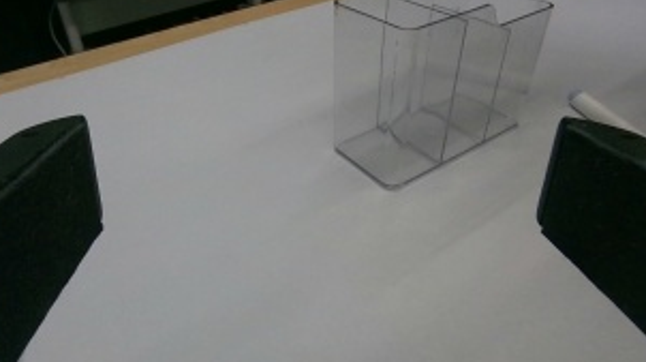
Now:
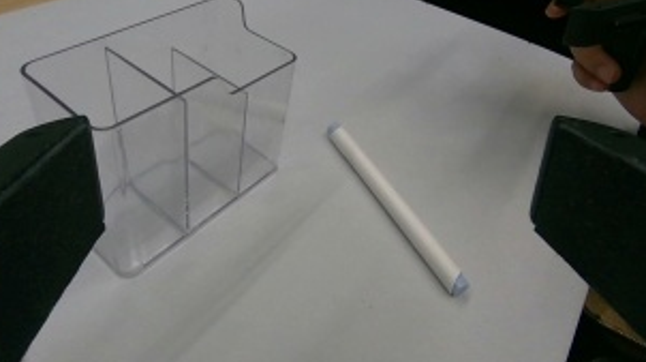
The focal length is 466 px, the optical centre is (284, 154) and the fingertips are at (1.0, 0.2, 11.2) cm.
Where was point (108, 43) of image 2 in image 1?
out of view
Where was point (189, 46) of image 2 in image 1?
[446, 5]
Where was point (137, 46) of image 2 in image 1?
out of view
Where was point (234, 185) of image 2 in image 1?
[480, 133]
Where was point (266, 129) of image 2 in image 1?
[507, 96]
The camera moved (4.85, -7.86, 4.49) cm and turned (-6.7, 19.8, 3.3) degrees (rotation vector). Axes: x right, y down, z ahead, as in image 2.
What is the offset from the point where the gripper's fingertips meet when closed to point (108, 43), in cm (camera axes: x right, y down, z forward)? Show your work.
Match in image 1: out of view, so can't triangulate
Estimated depth ≈ 23.1 cm
Right of the camera = (x - centre x) · depth / focal length = (108 - 284) · 23.1 / 466 = -8.7 cm
Down from the camera = (y - centre y) · depth / focal length = (43 - 154) · 23.1 / 466 = -5.5 cm
Offset = (right, down, depth) - fingertips = (-8.7, -5.5, 23.1) - (1.0, 0.2, 11.2) = (-9.7, -5.7, 11.9) cm
Between the fingers? no
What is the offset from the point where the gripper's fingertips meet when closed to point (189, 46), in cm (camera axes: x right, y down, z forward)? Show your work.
Match in image 1: (446, 5)
Lens distortion: small
Corrected for the turn = (446, 5) rotated by (6.7, -19.8, -3.3) degrees = (272, -53)
Disparity in y = -53 - 46 = -99 px
Pixels from centre = -53 - 154 = -207 px
Depth = (focal length · move down - pixels from centre · move ahead) / disparity = (466 · (-7.86) - (-207) · 4.49) / (-99) = (-3662.76 - (-929.43)) / (-99) = -2733.33 / (-99) = 27.6 cm
Right of the camera = (x - centre x) · depth / focal length = (189 - 284) · 27.6 / 466 = -5.6 cm
Down from the camera = (y - centre y) · depth / focal length = (46 - 154) · 27.6 / 466 = -6.4 cm
Offset = (right, down, depth) - fingertips = (-5.6, -6.4, 27.6) - (1.0, 0.2, 11.2) = (-6.6, -6.6, 16.4) cm
Between the fingers? no
